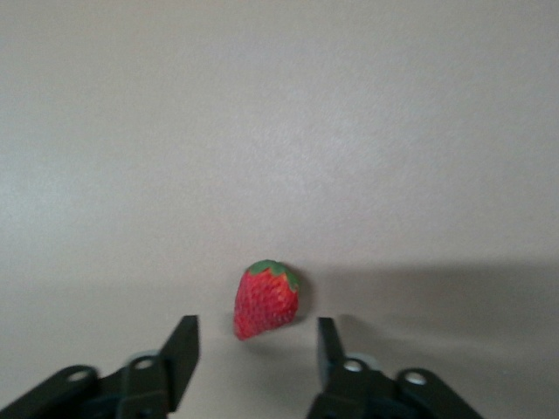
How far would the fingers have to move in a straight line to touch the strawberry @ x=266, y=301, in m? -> 0.016 meters
